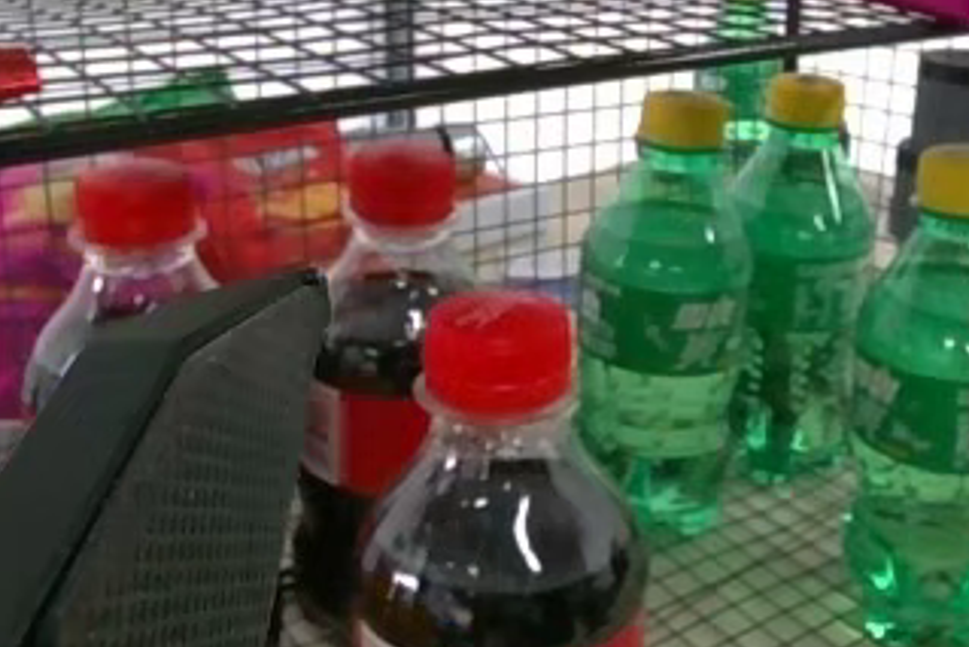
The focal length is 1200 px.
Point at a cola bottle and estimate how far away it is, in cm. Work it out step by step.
Position in the image: (502, 636)
Edges: (356, 601), (642, 601)
Size in pixels = 642 - 356 = 286 px
Physical size ≈ 5.7 cm
Distance from the camera = focal length × physical size / size in pixels = 1200 × 5.7 / 286 = 23.9 cm
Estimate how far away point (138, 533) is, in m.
0.066
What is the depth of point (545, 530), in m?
0.232
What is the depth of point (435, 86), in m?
0.180
